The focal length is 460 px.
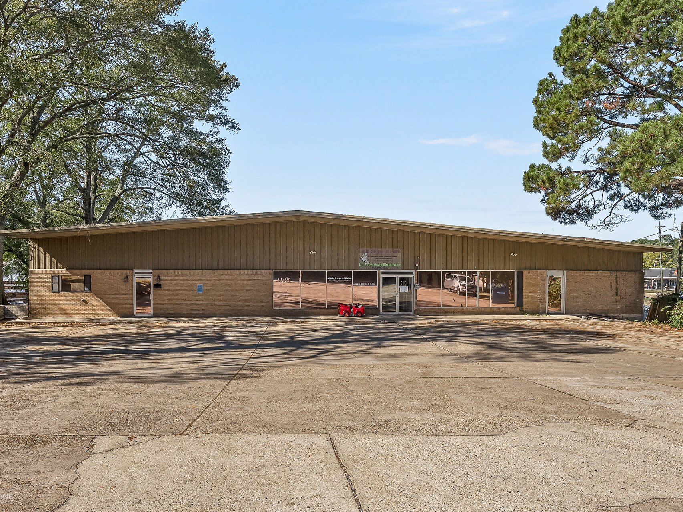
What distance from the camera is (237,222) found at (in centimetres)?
2179

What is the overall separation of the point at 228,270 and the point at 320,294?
15.4ft

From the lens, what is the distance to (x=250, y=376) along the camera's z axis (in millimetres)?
8720

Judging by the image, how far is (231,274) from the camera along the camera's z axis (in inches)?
894

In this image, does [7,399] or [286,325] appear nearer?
[7,399]

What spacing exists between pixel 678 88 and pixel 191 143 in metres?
23.6

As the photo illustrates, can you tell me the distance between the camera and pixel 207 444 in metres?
4.89

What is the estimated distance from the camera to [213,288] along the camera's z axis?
893 inches

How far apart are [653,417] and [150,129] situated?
79.9 feet

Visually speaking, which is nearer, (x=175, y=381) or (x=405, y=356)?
(x=175, y=381)

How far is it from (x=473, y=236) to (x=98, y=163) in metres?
22.2

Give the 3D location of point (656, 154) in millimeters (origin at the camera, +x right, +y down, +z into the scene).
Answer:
(13182, -4245, 19584)

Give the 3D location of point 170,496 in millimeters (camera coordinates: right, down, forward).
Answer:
(-1389, 1949, 3721)

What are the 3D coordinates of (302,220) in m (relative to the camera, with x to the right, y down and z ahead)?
(-1.91, -1.73, 22.63)

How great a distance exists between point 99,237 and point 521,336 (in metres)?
19.5

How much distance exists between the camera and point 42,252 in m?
22.4

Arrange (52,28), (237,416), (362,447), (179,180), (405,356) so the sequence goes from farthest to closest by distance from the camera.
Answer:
1. (179,180)
2. (52,28)
3. (405,356)
4. (237,416)
5. (362,447)

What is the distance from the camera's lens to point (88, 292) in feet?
73.4

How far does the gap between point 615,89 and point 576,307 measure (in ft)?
36.4

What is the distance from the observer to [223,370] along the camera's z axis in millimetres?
9364

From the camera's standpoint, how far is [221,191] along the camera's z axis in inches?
1066

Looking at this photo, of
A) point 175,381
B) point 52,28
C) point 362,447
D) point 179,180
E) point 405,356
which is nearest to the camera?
point 362,447
